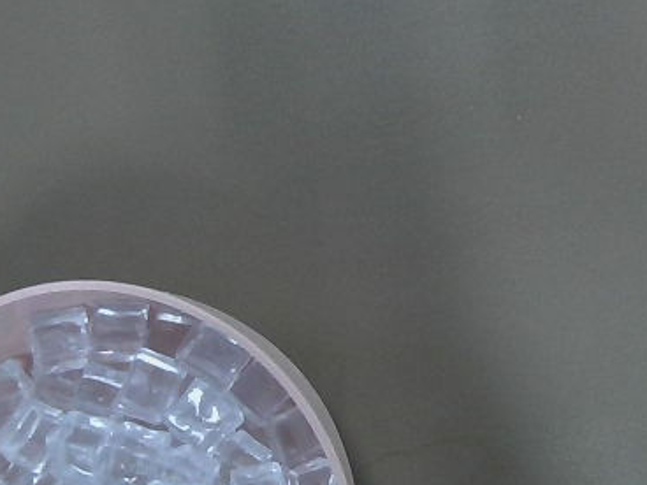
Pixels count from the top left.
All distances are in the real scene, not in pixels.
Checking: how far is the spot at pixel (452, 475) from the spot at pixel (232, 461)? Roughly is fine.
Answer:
The 3D distance between the spot at pixel (452, 475) and the spot at pixel (232, 461) comes to 11 centimeters.
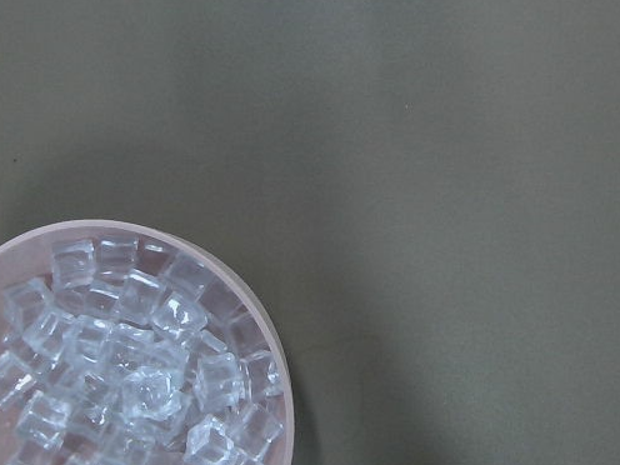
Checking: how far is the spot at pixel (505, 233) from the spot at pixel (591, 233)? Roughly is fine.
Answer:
The 3D distance between the spot at pixel (505, 233) and the spot at pixel (591, 233) comes to 5 centimeters.
